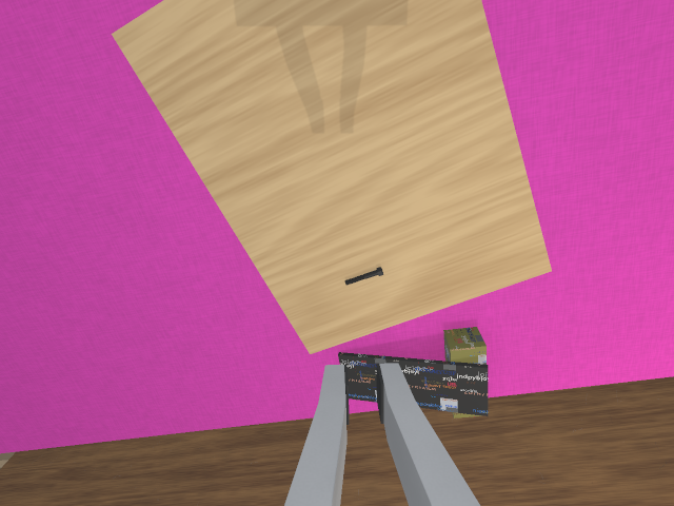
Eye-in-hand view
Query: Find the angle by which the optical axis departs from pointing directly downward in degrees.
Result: 25°.
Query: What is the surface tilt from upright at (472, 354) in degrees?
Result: 90°.
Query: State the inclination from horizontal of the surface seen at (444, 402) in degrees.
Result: 15°.
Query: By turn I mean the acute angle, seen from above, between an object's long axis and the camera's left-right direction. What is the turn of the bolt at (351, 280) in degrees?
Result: 22°.
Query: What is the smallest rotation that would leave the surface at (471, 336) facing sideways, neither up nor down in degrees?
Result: 0°.
